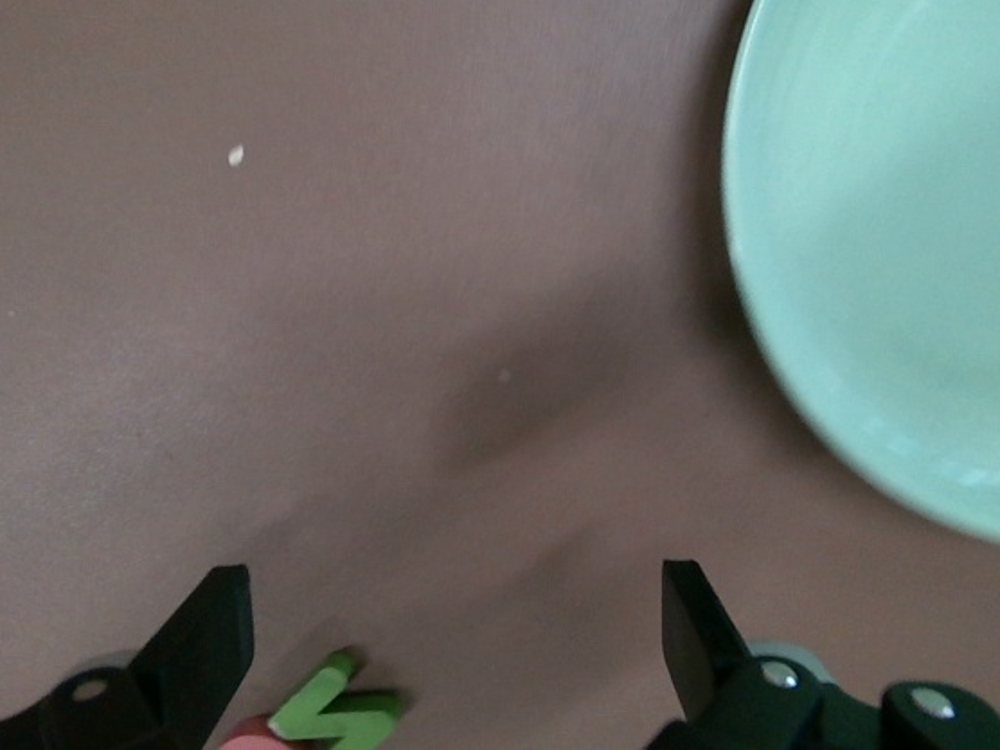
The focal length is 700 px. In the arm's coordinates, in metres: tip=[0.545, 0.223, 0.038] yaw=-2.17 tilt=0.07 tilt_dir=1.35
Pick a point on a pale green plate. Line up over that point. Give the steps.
Pale green plate: at (900, 119)
Going straight down, the gripper lands at: (474, 500)
Gap right in the image ≈ 0.114 m
Gap up in the image ≈ 0.107 m
Image right, in the arm's axes = (cos(yaw), sin(yaw)) = (cos(-2.17), sin(-2.17)) = (-0.564, -0.826)
Image up, in the arm's axes = (-sin(yaw), cos(yaw)) = (0.826, -0.564)
Move = gap right × image right + gap up × image up = 0.114 × (-0.564, -0.826) + 0.107 × (0.826, -0.564) = (0.024, -0.155) m
Goal = tip + move = (0.545, 0.223) + (0.024, -0.155) = (0.569, 0.068) m
Distance to move = √(0.024² + (-0.155)²) = 0.157 m
Lined up already (within 0.02 m)? 0.157 ≥ 0.02, so no
